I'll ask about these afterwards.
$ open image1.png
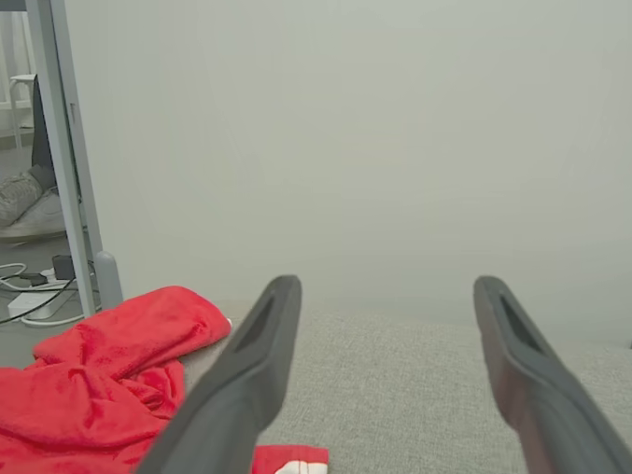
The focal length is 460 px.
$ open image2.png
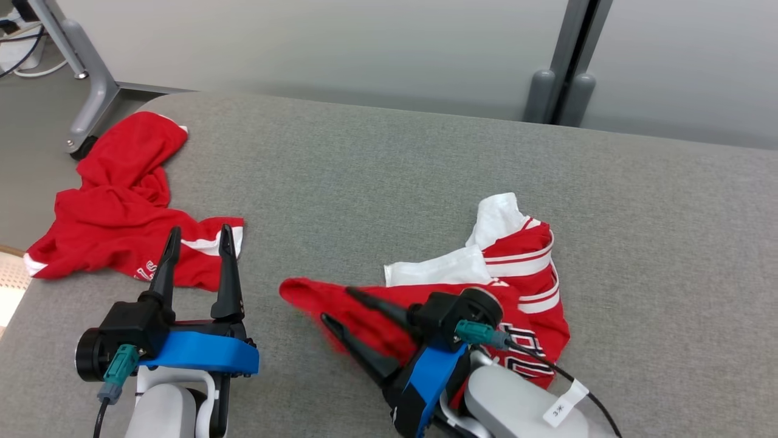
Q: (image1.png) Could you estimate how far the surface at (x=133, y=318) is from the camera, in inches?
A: about 15.6 inches
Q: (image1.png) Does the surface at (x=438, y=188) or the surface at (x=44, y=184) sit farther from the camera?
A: the surface at (x=44, y=184)
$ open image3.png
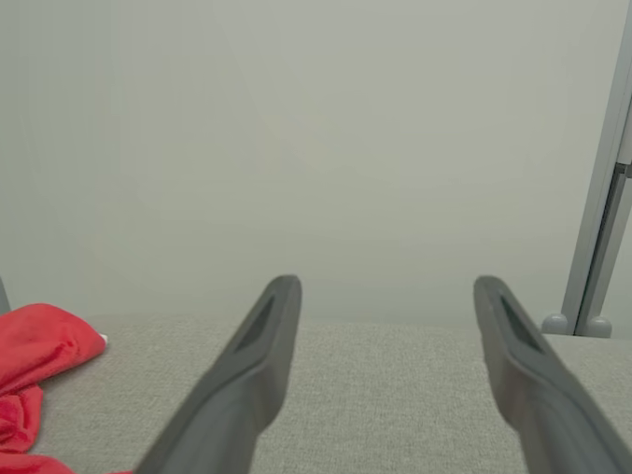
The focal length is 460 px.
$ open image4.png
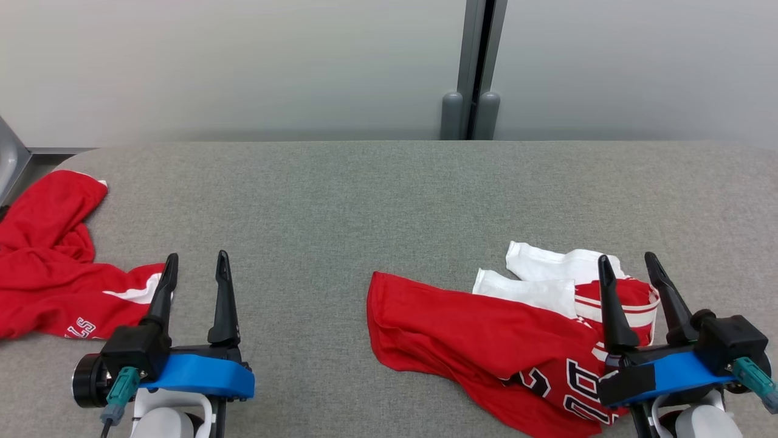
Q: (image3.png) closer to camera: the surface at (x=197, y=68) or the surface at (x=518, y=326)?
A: the surface at (x=518, y=326)
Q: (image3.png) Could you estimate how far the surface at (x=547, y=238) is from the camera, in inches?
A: about 25.1 inches
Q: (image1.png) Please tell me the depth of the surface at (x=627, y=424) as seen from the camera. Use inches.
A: about 11.0 inches
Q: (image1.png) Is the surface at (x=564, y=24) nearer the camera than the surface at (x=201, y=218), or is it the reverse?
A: the surface at (x=564, y=24)
